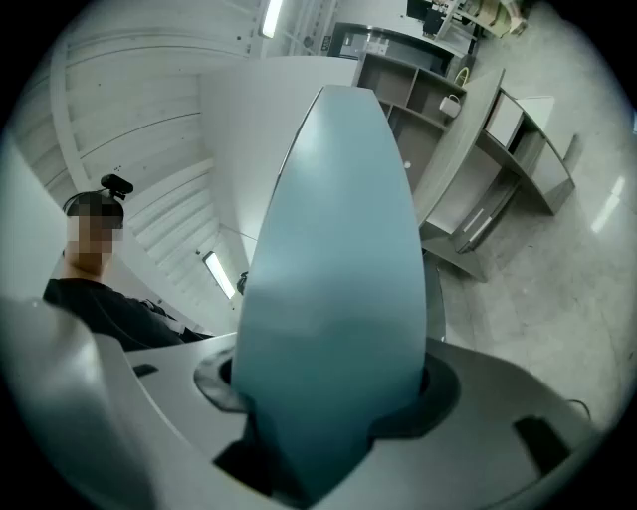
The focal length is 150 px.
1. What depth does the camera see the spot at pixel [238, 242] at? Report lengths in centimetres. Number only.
220.8
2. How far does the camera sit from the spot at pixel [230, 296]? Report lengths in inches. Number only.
95.5
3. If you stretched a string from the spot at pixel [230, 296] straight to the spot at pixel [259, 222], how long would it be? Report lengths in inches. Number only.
62.2
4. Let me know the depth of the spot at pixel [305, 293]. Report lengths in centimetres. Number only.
6.7
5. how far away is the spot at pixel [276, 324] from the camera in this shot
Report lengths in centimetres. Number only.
6.2
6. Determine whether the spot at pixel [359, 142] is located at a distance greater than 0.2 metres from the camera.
No.
